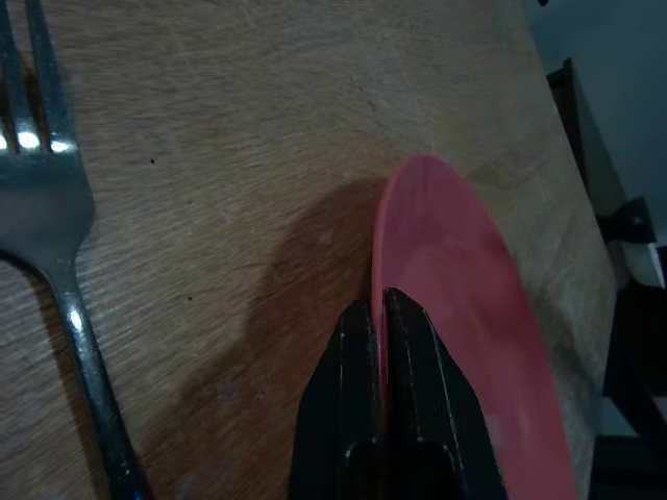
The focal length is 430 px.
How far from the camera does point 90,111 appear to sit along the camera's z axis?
0.097 meters

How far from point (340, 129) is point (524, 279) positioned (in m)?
0.174

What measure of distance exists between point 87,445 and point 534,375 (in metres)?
0.221

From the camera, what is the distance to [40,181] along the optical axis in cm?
8.5

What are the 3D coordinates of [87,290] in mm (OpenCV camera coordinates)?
(-51, 8, 87)

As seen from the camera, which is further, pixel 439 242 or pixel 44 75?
pixel 439 242

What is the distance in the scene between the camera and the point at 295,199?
0.139 m

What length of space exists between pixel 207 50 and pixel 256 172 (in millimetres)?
39

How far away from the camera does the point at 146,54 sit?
112 millimetres

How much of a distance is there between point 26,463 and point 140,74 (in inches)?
3.52

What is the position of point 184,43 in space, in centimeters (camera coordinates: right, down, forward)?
(-4.4, -6.0, 12.1)

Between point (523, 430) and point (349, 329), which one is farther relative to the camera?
point (523, 430)

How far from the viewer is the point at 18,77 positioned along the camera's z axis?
8.8cm

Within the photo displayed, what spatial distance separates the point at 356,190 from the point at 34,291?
0.117 meters

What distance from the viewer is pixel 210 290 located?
0.354 ft

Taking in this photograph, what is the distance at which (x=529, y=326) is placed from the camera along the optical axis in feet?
0.799

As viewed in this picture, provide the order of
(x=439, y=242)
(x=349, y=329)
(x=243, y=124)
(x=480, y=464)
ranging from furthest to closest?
(x=439, y=242)
(x=243, y=124)
(x=349, y=329)
(x=480, y=464)

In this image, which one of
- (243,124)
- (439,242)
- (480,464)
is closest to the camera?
(480,464)

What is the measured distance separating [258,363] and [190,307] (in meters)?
0.024

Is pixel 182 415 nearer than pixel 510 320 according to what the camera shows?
Yes

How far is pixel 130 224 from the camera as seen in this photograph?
0.098m

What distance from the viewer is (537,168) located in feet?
1.295

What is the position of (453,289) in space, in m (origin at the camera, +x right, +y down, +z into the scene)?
(0.054, 0.017, 0.196)
